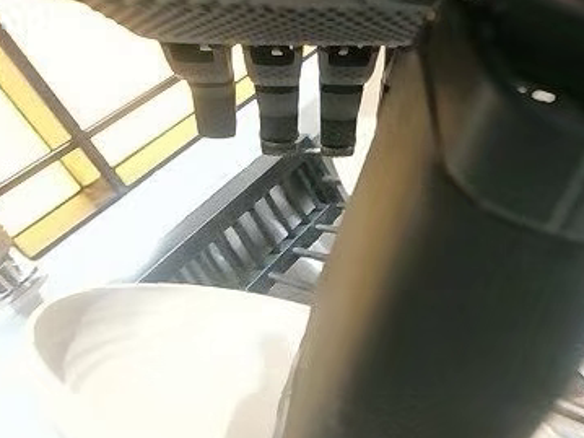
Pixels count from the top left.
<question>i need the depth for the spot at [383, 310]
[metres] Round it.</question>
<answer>0.06 metres.</answer>
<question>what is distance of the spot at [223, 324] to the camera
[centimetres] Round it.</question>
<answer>29 centimetres.</answer>
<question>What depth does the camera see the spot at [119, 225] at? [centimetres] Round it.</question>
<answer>47 centimetres.</answer>
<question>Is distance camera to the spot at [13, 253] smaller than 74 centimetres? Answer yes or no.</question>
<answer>Yes.</answer>
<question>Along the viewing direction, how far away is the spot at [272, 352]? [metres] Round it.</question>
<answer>0.28 metres.</answer>
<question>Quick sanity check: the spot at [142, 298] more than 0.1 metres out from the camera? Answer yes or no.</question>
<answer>Yes.</answer>
